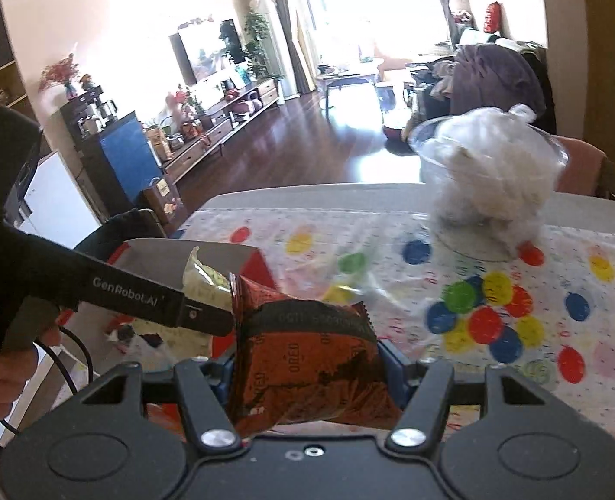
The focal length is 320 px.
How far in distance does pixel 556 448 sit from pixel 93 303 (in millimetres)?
161

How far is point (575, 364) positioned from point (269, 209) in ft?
1.91

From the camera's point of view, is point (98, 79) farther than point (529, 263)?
Yes

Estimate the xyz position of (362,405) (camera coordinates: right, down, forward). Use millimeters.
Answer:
(22, 60, 115)

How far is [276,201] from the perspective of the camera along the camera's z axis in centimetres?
66.3

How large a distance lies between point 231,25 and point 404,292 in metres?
4.43

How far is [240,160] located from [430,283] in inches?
115.13

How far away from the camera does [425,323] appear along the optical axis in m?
0.36

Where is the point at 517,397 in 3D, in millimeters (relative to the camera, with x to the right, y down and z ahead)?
(56, 39, 66)

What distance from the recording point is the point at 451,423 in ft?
0.85

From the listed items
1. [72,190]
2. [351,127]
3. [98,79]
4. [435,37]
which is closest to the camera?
[72,190]

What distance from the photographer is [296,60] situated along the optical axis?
4.18 m

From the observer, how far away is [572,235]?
39.0 centimetres

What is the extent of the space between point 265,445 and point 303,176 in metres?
2.47

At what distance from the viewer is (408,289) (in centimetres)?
40.6

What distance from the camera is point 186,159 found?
263.2 centimetres

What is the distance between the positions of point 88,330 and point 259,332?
0.45 m

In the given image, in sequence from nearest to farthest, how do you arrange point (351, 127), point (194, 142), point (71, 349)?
1. point (71, 349)
2. point (194, 142)
3. point (351, 127)

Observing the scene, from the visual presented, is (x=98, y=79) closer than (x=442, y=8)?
Yes

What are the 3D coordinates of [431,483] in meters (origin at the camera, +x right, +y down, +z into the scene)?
(0.021, 0.039, 0.041)

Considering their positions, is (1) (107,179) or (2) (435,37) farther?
(2) (435,37)

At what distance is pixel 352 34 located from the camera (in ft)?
12.20

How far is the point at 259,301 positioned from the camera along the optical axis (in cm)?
12.6
